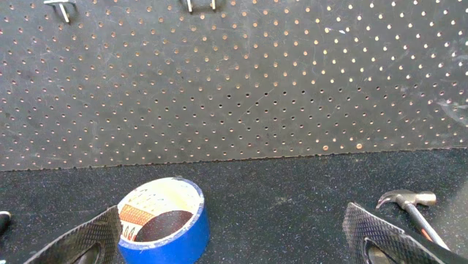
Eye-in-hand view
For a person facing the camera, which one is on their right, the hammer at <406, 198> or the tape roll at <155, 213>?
the tape roll

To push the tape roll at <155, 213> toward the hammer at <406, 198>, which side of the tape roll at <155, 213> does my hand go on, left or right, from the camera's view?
left

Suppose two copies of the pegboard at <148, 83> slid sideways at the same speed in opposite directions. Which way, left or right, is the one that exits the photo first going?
left

